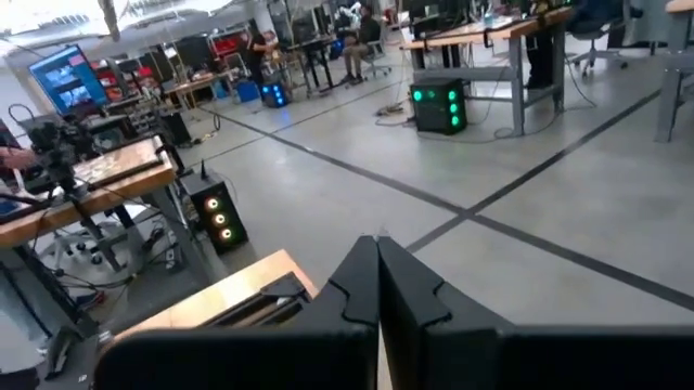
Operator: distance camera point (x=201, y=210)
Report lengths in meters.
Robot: 2.27
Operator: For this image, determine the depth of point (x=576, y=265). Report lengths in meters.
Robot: 1.56
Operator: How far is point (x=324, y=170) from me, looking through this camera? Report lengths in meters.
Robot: 3.32
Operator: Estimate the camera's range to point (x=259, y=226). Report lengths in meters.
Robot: 2.65
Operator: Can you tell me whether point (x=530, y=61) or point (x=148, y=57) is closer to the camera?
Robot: point (x=530, y=61)
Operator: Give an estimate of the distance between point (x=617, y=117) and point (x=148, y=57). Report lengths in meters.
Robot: 5.98
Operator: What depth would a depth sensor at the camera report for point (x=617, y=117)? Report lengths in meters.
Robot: 2.73
